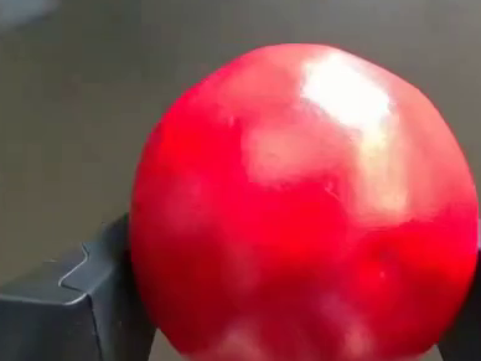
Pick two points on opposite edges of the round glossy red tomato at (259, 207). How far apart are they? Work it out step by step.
Real size: about 6.1 cm
Opposite edges: (132, 207), (477, 207)
Size in pixels = 477 - 132 = 345 px
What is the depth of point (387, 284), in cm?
6.0
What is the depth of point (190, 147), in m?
0.067
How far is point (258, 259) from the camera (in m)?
0.060
